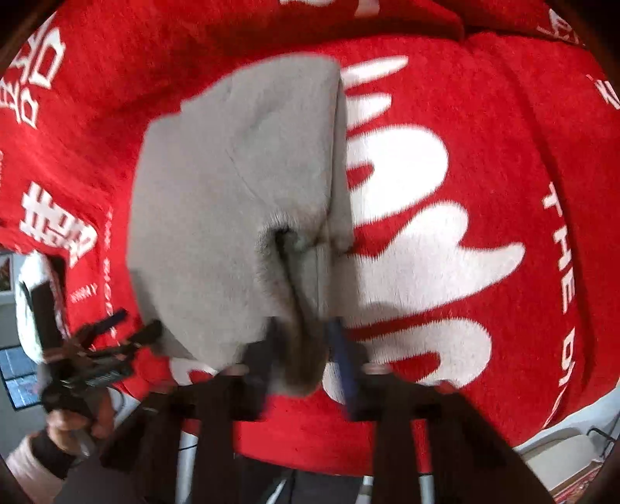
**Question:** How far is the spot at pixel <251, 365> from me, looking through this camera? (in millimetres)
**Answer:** 85 mm or so.

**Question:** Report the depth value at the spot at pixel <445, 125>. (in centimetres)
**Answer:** Its depth is about 13.5 cm.

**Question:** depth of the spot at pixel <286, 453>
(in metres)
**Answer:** Depth: 0.180 m.

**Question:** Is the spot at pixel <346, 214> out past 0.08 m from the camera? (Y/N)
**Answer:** Y.

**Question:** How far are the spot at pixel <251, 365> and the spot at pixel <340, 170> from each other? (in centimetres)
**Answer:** It's about 13.6 cm.

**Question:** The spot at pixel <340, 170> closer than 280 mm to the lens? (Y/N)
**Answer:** Y.

